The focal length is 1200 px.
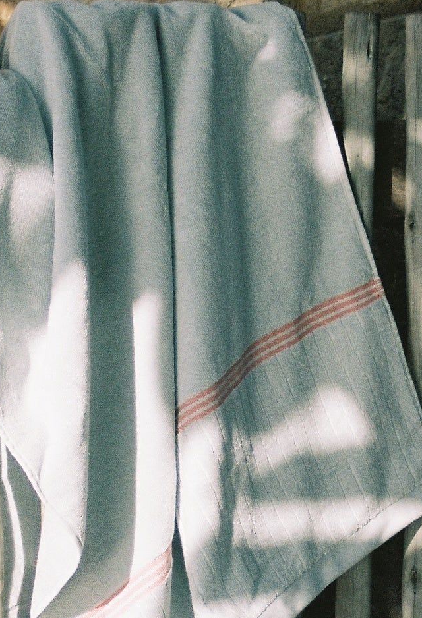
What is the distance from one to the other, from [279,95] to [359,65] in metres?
0.18

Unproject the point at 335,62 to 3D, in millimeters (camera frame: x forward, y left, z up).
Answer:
(2325, -233, 454)

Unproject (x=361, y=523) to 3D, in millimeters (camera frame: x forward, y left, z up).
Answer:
(1981, -252, -358)

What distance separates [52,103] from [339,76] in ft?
2.34

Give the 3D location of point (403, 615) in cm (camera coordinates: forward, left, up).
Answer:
(208, -34, -54)

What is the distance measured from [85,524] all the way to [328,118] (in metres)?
0.77

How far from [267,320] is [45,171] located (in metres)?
0.43

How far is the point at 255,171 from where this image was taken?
1.99 meters

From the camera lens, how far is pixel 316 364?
1989 mm

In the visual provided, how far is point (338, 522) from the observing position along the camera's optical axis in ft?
6.46

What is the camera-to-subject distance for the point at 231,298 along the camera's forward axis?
1.91 metres

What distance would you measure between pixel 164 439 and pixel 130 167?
1.38ft

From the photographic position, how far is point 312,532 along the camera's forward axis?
1.95 metres

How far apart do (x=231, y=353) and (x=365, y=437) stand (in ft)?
0.94

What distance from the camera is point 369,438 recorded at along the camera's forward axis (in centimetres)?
200

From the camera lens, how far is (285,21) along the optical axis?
203cm

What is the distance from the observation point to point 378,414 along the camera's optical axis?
2.02m

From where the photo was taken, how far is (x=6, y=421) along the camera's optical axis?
1.73 meters
